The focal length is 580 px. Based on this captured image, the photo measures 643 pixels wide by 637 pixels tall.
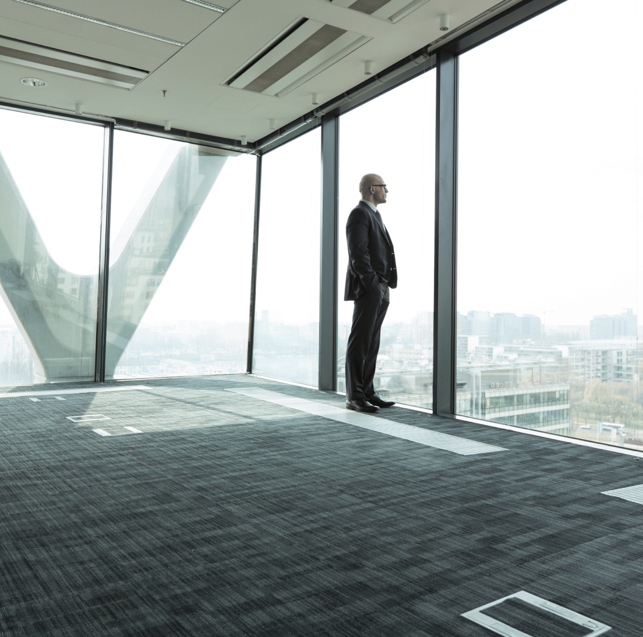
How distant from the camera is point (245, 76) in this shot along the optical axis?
4.88 meters

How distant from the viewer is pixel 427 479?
2404mm

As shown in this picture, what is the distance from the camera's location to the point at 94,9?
150 inches

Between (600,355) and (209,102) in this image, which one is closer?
(600,355)

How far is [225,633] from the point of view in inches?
48.0

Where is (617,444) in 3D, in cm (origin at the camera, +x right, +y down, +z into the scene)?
(156, 66, 304)

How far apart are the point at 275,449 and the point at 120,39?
10.7ft

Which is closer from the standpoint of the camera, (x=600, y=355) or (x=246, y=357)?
(x=600, y=355)

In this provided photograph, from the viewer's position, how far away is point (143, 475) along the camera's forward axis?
7.93 feet

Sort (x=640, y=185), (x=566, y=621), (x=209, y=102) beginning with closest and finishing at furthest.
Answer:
(x=566, y=621), (x=640, y=185), (x=209, y=102)

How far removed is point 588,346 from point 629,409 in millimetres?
394

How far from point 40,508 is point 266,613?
3.52ft

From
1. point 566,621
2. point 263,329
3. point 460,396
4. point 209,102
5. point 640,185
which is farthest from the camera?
point 263,329

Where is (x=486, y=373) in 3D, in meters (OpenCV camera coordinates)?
(1.10, 0.36, 3.84)

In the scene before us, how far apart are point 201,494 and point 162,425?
1508mm

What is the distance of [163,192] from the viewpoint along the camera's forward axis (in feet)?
21.4

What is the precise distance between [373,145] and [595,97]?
6.90 ft

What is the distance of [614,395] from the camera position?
307 cm

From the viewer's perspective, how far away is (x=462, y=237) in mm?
4070

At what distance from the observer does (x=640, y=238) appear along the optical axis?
299 cm

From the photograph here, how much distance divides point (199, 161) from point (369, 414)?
160 inches

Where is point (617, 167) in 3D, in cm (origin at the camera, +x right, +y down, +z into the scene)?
(160, -82, 312)

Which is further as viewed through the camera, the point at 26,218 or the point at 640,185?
the point at 26,218
